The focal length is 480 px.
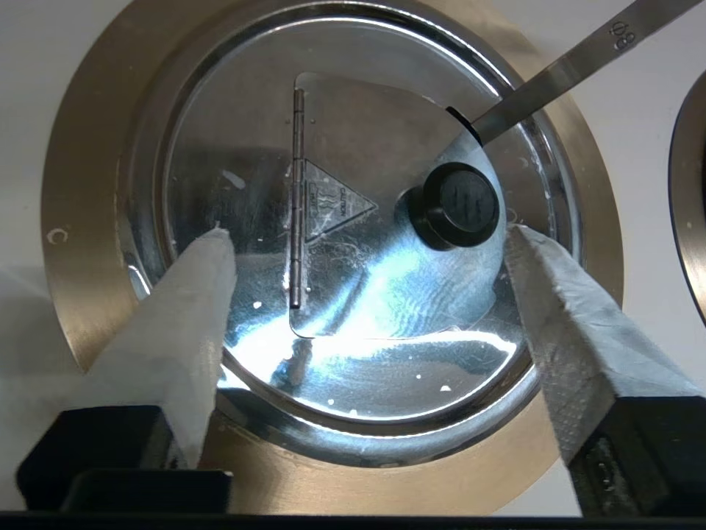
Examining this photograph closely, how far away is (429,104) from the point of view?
0.275m

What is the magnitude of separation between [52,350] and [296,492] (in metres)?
0.117

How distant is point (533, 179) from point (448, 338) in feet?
0.378

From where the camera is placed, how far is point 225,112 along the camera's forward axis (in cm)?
21.9

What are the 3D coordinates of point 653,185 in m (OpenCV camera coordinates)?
(0.209, -0.055, 0.343)

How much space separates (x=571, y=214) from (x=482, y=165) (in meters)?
0.066

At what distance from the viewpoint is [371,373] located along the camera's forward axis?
0.228m

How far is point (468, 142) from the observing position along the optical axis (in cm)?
27.9

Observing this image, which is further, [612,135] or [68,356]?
[612,135]

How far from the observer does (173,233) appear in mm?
194

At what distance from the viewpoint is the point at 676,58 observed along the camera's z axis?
1.243ft

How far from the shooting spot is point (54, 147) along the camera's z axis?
193 mm

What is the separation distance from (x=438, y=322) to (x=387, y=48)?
0.155m

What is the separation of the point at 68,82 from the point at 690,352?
1.292 feet

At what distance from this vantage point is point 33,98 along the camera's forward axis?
0.200 meters

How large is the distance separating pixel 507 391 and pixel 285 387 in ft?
0.394

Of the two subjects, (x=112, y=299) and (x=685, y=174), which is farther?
(x=685, y=174)

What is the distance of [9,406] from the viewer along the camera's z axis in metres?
0.173

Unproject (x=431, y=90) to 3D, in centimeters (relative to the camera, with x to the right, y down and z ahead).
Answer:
(4.4, -10.0, 27.7)

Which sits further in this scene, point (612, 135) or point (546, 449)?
point (612, 135)

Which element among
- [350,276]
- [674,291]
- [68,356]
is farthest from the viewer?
[674,291]

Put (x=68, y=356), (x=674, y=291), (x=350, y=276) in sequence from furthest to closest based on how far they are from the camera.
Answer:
(x=674, y=291) → (x=350, y=276) → (x=68, y=356)

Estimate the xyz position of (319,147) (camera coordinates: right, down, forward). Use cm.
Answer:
(-1.7, -5.9, 24.0)
